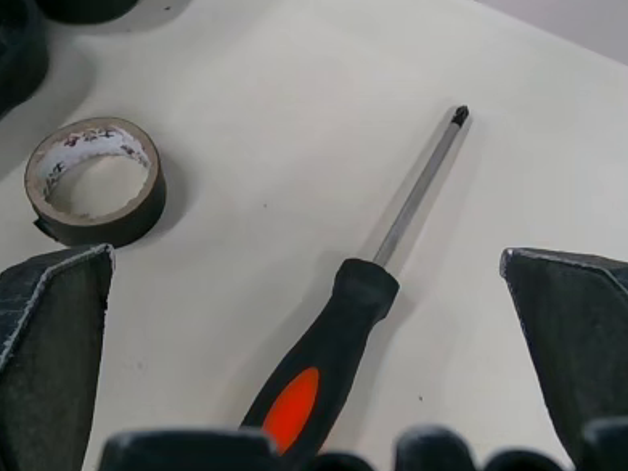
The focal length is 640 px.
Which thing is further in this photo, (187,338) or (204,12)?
(204,12)

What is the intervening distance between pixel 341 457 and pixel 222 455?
0.011 metres

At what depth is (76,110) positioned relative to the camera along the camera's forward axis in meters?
0.251

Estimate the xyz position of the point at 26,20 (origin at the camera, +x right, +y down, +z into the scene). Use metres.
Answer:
(-0.117, -0.088, 0.253)

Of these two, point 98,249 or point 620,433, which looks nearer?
point 620,433

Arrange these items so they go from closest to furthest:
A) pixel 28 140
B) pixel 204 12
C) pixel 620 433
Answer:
1. pixel 620 433
2. pixel 28 140
3. pixel 204 12

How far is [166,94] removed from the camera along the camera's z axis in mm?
260

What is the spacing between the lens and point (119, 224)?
8.47 inches

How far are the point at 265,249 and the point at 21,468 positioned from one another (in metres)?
0.165

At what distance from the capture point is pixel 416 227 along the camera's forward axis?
234mm

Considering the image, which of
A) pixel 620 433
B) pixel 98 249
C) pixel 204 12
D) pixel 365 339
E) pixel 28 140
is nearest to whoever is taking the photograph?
pixel 620 433

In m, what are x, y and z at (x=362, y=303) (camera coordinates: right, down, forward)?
(0.015, 0.021, 0.203)

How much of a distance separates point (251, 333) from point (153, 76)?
12.3cm

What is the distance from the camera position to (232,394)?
0.195 meters

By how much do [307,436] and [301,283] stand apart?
0.060 metres

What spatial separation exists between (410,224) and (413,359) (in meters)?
0.052

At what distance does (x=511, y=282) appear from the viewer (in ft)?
0.350

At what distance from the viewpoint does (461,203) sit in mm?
241

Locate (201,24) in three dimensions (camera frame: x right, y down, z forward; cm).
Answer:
(-5.0, -9.4, 28.3)

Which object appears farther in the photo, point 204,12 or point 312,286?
point 204,12

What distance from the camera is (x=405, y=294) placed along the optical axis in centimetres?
21.8

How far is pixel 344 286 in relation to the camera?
8.11 inches

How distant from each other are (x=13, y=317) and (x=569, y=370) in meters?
0.070
